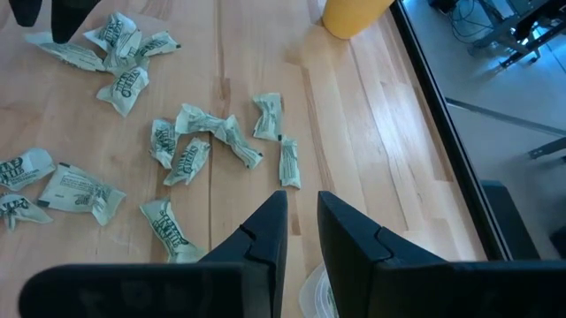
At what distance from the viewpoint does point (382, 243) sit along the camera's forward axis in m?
0.068

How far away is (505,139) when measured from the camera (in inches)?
93.92

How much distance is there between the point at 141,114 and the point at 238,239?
232mm

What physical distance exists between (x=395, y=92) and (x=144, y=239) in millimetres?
405

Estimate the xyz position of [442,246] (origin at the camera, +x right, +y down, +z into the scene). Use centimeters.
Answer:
(19.6, 10.8, 34.7)

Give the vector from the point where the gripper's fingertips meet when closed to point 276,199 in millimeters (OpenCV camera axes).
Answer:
(-12, -4, -12)

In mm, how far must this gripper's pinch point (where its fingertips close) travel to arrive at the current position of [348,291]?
38

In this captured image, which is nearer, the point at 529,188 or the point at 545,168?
the point at 529,188

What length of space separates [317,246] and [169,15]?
300 millimetres

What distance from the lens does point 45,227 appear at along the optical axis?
7.70 inches

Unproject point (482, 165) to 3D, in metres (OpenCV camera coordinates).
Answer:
(1.456, 0.062, 2.065)

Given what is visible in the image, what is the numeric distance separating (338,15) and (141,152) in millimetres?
338

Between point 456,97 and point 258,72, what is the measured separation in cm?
254.1

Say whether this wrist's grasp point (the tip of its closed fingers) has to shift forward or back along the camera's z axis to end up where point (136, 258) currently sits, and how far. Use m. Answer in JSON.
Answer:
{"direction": "forward", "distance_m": 0.101}

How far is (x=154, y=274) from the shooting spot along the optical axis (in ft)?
0.111

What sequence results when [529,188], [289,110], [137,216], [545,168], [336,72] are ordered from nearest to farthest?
[137,216] < [289,110] < [336,72] < [529,188] < [545,168]

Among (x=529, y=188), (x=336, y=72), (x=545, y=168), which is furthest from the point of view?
(x=545, y=168)

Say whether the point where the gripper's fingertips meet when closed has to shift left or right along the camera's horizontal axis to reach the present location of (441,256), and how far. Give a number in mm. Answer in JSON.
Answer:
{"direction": "right", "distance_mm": 180}

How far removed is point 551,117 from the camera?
9.810 feet

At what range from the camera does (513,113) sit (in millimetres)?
2666

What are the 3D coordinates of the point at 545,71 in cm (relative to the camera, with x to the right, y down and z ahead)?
(327.2, -105.4, 353.5)

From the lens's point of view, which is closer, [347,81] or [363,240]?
[363,240]

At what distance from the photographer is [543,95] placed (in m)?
3.163

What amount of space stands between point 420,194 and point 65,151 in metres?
0.382

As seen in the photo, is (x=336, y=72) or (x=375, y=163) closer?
(x=375, y=163)

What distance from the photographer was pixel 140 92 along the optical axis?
0.886 feet

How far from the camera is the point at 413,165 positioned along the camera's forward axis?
15.39 inches
